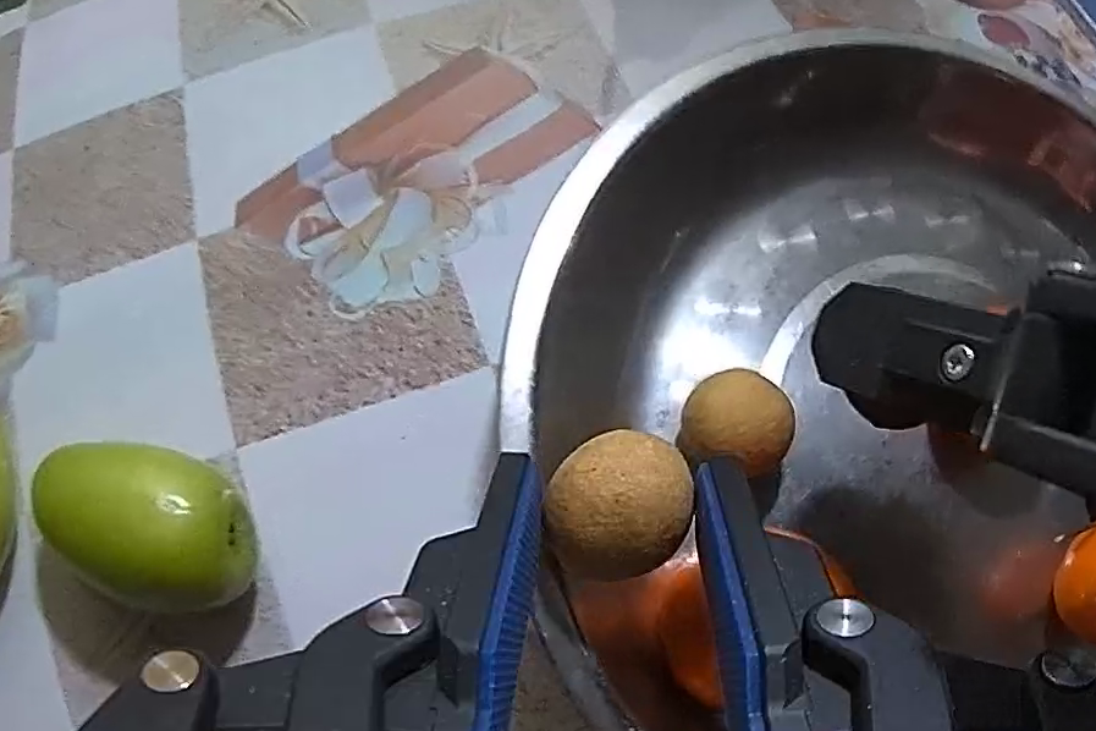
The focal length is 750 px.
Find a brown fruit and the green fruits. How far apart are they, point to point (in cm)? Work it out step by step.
Brown fruit: at (618, 505), depth ≈ 11.7 cm
Green fruits: at (146, 526), depth ≈ 12.1 cm
Difference in the image plane ≈ 9.3 cm
Depth difference = 12.1 - 11.7 = 0.4 cm
Distance = √(difference in the image plane² + depth difference²) = √(9.3² + 0.4²) = 9.3 cm
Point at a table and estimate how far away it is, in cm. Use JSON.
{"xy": [109, 175], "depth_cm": 19.1}
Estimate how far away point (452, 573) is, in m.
0.090
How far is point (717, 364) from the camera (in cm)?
18.7
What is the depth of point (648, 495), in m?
0.118
